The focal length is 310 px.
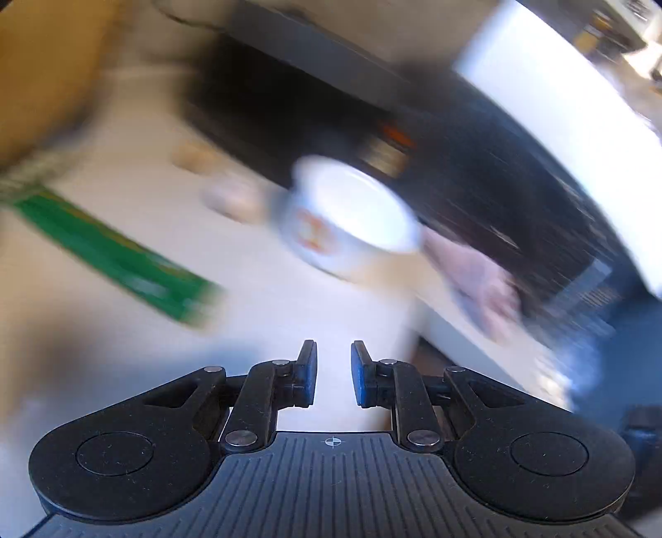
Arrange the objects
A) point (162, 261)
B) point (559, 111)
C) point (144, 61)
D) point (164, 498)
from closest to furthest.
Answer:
point (164, 498) → point (162, 261) → point (559, 111) → point (144, 61)

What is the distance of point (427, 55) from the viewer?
1.854ft

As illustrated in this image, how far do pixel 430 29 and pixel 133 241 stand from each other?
0.676m

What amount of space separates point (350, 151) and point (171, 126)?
0.935ft

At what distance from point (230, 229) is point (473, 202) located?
384 millimetres

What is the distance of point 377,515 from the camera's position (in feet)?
0.129

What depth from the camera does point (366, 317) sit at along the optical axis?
0.340m

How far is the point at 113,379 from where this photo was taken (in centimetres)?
17.0

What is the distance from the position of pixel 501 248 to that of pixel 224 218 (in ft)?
1.452

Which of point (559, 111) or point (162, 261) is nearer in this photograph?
point (162, 261)

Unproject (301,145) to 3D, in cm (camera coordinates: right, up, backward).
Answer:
(-4.3, 17.2, -38.7)

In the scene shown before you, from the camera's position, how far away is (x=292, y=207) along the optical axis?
36.8 cm

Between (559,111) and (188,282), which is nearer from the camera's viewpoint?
(188,282)

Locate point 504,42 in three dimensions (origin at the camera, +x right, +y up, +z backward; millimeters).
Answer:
(244, 330, -297)

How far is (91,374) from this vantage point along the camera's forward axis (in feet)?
0.528

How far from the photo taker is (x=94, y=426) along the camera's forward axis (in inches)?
2.02

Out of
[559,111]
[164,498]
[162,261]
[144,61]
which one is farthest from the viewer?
[144,61]

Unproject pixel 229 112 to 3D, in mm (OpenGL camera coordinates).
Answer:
(-146, 229, -380)

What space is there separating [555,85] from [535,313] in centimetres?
41.4

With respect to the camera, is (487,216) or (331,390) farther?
(487,216)

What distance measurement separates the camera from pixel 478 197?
0.464 m

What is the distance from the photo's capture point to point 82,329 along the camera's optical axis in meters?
0.176

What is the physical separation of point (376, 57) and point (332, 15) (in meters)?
0.148
